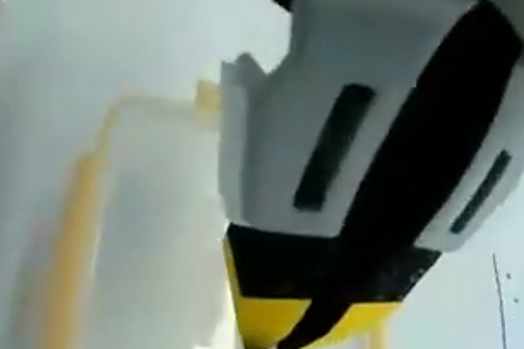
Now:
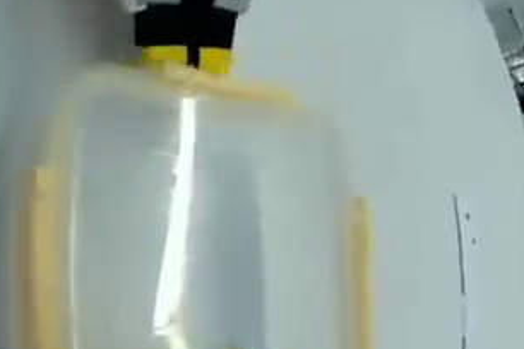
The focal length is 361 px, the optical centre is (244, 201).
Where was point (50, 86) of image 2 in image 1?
[96, 118]
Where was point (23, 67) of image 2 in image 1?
[74, 100]
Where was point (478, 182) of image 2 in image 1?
[519, 241]
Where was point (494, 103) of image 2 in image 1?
out of view
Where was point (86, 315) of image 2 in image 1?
[99, 318]
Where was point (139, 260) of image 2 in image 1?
[159, 276]
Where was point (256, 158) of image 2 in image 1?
hidden
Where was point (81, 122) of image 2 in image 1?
[120, 150]
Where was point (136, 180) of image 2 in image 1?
[165, 205]
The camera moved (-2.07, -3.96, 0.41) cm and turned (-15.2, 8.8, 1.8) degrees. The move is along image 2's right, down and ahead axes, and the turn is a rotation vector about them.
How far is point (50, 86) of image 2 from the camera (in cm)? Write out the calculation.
Match in image 1: (96, 118)
Lens distortion: too large to triangulate
Depth ≈ 17.8 cm
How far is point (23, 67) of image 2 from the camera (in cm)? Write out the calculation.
Match in image 1: (74, 100)
Lens distortion: too large to triangulate
Depth ≈ 16.9 cm
